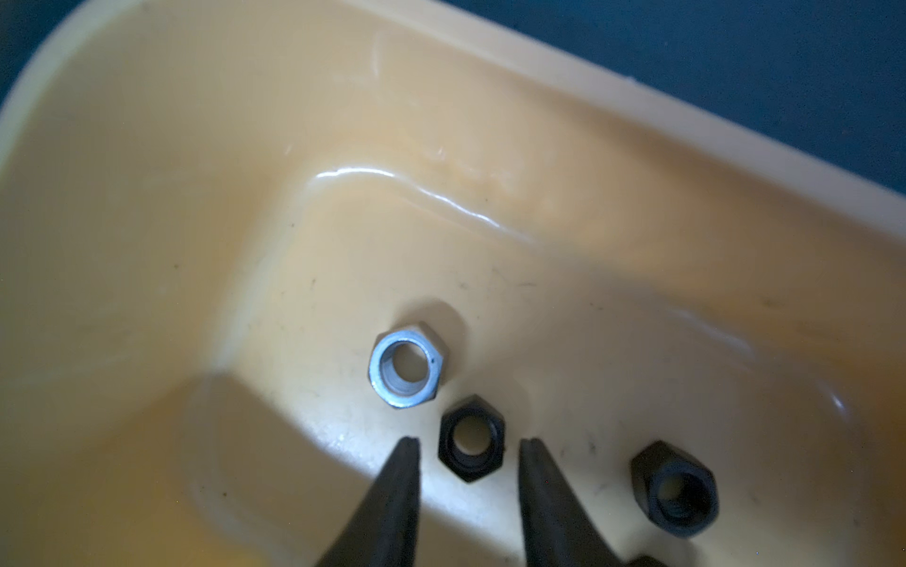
| lateral correction for the black nut seen at <675, 487> | 2.7 inches to the right |
